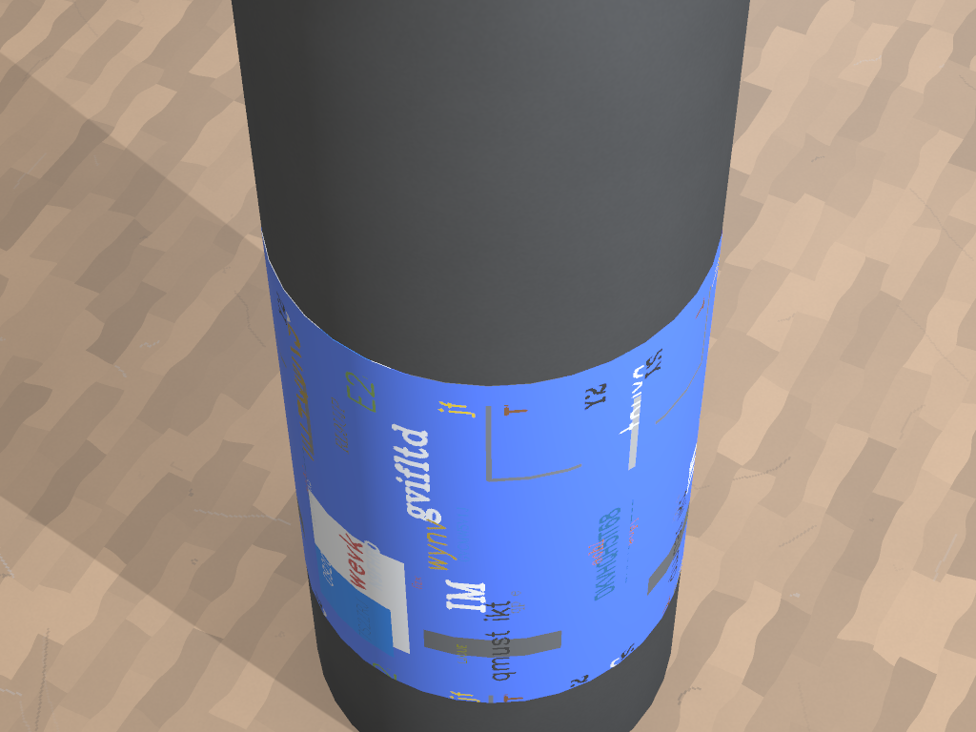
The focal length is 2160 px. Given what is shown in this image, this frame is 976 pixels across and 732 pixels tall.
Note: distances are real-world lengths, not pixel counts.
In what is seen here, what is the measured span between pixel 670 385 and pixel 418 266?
70 millimetres

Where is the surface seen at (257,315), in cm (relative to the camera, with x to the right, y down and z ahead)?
(-6.3, -1.4, 59.4)

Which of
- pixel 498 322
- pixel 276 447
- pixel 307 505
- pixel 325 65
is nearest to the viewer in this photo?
pixel 325 65

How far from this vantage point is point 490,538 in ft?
1.387

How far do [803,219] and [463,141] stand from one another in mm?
295

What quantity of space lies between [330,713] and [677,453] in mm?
131

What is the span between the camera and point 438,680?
0.470m

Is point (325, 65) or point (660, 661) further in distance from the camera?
point (660, 661)

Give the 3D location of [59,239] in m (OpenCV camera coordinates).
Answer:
(-0.122, -0.036, 0.612)

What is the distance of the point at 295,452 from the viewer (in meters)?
0.448

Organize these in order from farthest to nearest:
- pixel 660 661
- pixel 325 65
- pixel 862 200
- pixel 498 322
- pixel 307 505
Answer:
pixel 862 200 > pixel 660 661 > pixel 307 505 > pixel 498 322 > pixel 325 65

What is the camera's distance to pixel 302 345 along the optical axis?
1.325 feet

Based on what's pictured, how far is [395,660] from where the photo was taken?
0.472 metres

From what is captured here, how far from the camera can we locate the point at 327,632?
49.4cm

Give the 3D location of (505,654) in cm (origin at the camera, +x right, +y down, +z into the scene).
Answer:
(0.4, 6.1, 45.8)

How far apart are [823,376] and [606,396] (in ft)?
0.648

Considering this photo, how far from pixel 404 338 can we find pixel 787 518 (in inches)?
7.94

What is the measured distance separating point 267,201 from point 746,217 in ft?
0.846

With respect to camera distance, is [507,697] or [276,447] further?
[276,447]

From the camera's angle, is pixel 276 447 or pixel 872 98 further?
pixel 872 98

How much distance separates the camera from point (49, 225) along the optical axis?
61.5 cm

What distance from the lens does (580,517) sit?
0.423m

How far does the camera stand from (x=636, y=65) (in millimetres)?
330
